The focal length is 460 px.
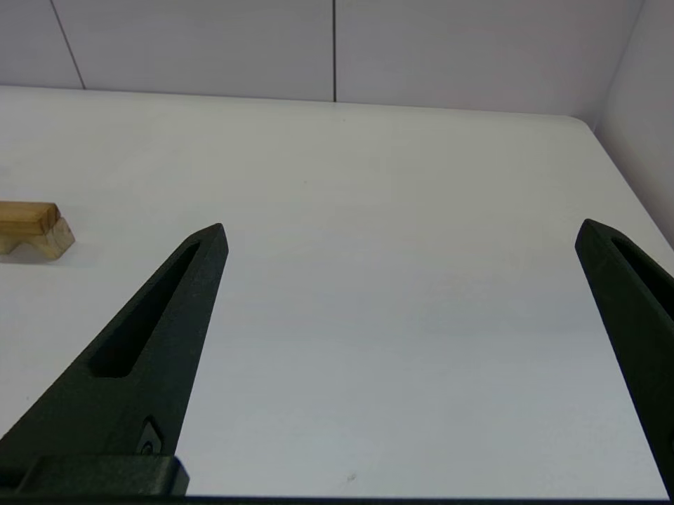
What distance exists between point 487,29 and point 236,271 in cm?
46.6

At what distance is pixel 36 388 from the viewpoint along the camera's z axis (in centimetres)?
30.6

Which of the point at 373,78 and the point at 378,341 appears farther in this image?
the point at 373,78

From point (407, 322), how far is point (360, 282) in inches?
2.25

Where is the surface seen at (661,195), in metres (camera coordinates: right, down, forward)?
(0.379, -0.067, 0.525)

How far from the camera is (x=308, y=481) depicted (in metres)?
0.27

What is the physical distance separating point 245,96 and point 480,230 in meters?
0.41

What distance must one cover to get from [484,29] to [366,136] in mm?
209

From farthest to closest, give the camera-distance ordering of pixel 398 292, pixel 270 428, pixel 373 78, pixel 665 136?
pixel 373 78, pixel 665 136, pixel 398 292, pixel 270 428

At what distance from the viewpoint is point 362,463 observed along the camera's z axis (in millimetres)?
283

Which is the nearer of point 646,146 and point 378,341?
point 378,341

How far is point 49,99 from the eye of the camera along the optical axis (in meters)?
0.66

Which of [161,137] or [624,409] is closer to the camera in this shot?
[624,409]

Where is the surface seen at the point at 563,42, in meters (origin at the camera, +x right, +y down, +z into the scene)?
(0.304, -0.282, 0.607)

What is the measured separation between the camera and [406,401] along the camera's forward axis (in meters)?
0.32

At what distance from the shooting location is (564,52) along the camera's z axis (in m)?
0.61

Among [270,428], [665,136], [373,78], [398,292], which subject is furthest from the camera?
[373,78]

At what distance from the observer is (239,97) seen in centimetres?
67.8

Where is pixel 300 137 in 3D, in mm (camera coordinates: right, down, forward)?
(-49, -151, 604)

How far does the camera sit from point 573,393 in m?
0.33

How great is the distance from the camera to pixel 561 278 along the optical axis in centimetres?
42.7

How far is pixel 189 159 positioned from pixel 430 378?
1.274ft

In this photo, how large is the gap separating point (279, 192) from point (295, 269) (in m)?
0.12
